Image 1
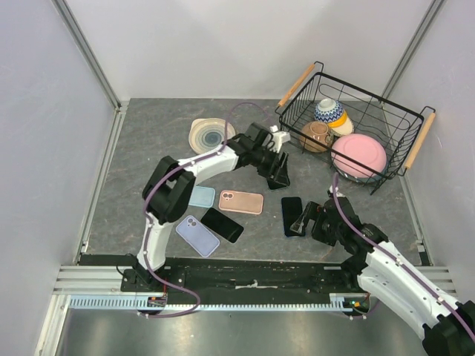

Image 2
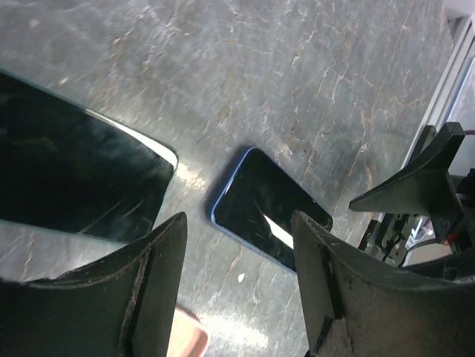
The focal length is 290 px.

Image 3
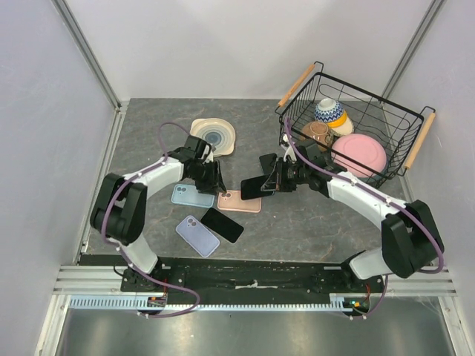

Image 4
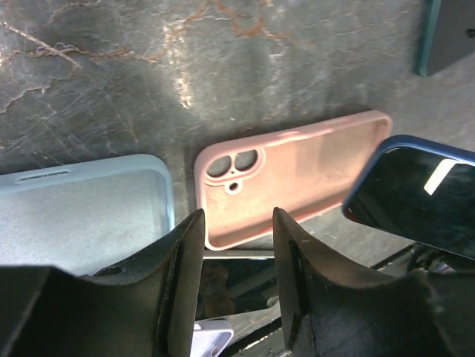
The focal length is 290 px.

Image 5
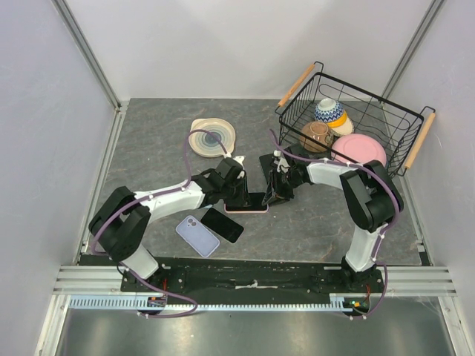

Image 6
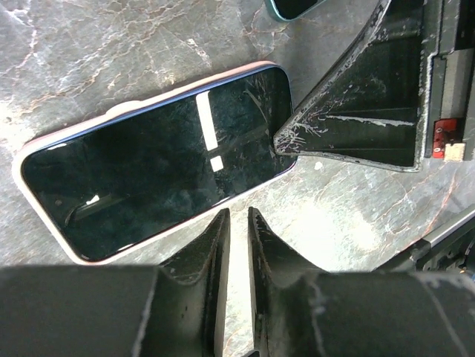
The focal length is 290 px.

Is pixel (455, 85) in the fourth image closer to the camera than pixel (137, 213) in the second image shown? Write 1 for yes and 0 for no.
0
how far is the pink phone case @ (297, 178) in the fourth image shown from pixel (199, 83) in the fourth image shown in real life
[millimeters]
~101mm
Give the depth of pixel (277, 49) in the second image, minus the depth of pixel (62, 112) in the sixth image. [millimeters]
101mm
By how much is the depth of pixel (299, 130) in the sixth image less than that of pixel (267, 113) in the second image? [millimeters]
80mm
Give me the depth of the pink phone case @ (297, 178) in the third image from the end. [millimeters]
~208mm
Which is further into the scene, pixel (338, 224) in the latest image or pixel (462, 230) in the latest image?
Pixel (462, 230) in the latest image
